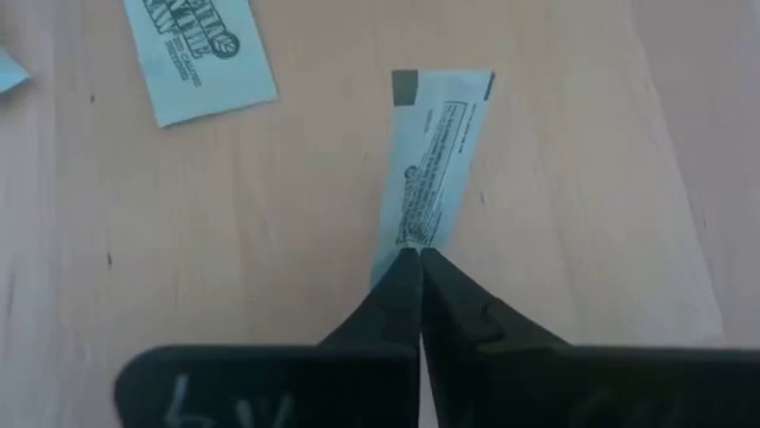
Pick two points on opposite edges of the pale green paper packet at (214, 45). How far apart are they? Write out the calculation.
Physical size: about 3.5 cm
Edges: (141, 64), (258, 35)
Apparent size = sqrt((258 - 141)^2 + (64 - 35)^2) = 121 px
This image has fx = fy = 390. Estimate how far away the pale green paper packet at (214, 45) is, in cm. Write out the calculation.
Distance = focal length * physical size / apparent size = 390 * 3.5 / 121 = 11.3 cm
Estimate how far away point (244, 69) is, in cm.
11.5
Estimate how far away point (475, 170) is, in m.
0.117
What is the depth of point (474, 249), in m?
0.113
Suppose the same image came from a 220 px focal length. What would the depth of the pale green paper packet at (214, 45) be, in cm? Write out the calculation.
Distance = focal length * physical size / apparent size = 220 * 3.5 / 121 = 6.4 cm
